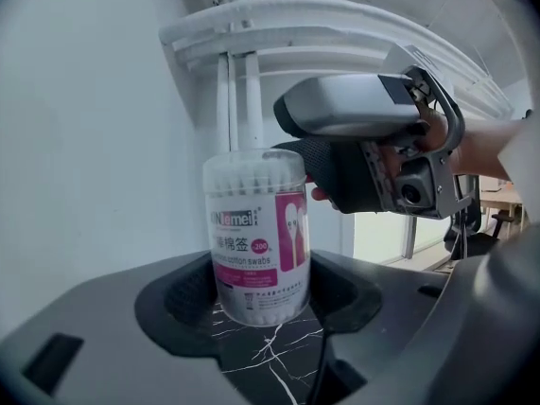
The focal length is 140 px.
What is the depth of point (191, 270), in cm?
6.0
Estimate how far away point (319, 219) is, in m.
1.007
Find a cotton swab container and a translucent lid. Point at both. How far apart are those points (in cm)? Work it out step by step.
Cotton swab container: at (254, 189), depth ~ 6.0 cm
Translucent lid: at (260, 170), depth ~ 6.1 cm
Gap across the image ~ 0.8 cm
Depth gap = 6.1 - 6.0 = 0.1 cm
Straight-line distance = sqrt(gap across the image**2 + depth gap**2) = sqrt(0.8**2 + 0.1**2) = 0.8 cm
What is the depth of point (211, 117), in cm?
110.5
